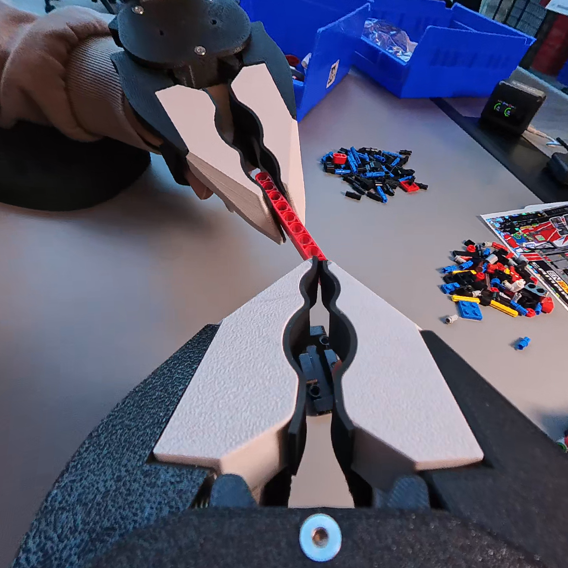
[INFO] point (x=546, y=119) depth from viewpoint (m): 2.829
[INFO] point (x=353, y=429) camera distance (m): 0.068
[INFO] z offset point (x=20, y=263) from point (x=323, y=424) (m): 0.056
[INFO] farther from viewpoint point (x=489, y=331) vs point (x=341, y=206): point (x=341, y=206)
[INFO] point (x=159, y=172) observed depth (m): 0.335
